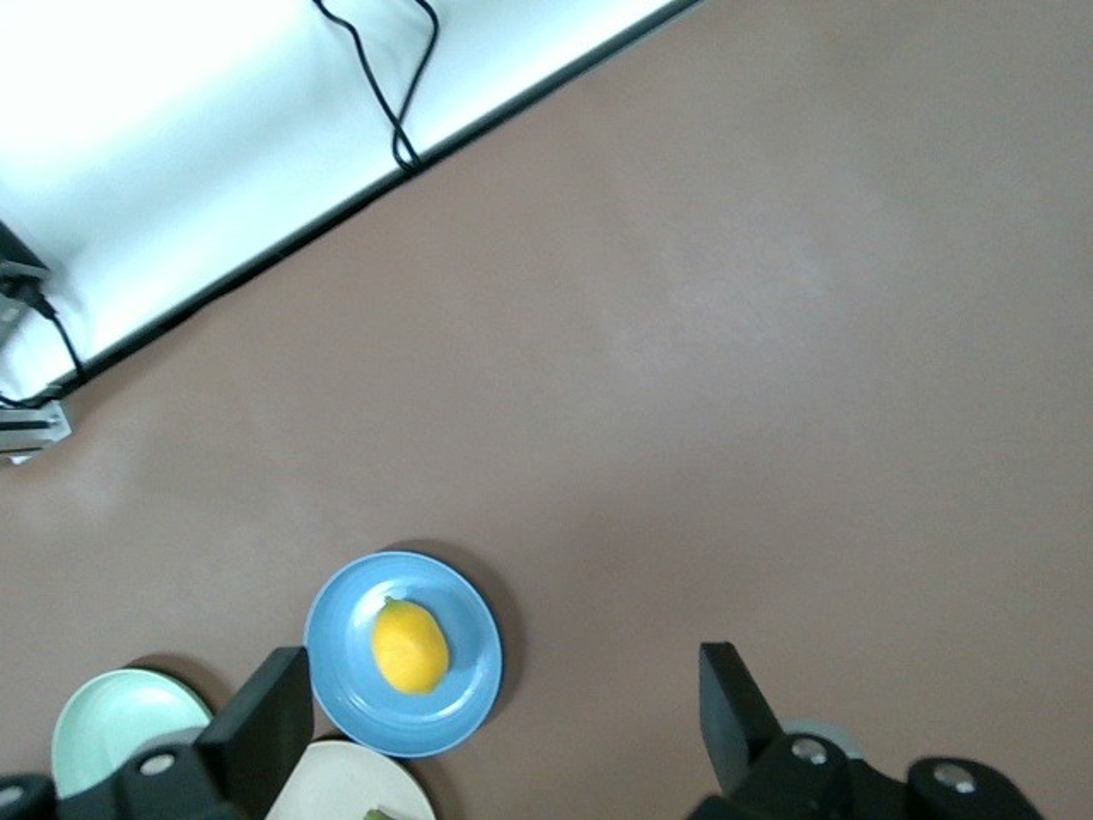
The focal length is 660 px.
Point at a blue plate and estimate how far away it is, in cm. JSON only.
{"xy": [397, 725], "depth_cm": 64.4}
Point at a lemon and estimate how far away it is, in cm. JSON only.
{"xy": [407, 639], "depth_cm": 58.7}
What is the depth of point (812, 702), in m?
0.58
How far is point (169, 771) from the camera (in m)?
0.10
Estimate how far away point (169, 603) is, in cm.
70.3
